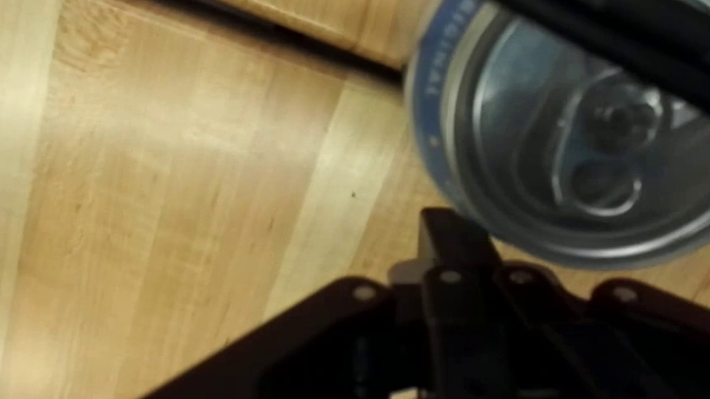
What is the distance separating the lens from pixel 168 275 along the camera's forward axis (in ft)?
0.833

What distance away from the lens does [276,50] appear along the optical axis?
21.9 cm

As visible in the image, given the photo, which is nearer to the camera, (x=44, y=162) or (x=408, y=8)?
(x=408, y=8)

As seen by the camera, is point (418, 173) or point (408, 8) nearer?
point (408, 8)

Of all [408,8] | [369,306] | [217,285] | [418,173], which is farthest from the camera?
[217,285]

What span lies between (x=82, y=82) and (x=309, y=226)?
0.102 m

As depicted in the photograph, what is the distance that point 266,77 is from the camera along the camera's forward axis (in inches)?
8.68

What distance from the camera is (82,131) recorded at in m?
0.233

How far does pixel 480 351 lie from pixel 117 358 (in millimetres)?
221

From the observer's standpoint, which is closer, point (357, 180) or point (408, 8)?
point (408, 8)

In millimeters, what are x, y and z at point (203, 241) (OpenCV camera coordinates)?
(-62, 17, 247)

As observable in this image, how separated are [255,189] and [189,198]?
27mm

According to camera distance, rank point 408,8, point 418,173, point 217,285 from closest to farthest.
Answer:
point 408,8, point 418,173, point 217,285

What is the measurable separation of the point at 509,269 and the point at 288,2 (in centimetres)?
12.8

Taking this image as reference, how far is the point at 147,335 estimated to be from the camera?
26.6 centimetres

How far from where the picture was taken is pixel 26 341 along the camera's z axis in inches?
10.66

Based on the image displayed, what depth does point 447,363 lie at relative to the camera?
93 millimetres

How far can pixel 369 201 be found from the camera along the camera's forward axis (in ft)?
0.776

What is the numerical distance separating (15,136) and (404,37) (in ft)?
0.513

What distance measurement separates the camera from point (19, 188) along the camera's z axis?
0.798 ft

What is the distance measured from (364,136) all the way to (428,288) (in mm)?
112

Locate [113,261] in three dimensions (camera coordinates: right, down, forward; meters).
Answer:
(-0.102, 0.026, 0.253)

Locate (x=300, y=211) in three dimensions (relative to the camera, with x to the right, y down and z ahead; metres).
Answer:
(-0.022, 0.005, 0.240)
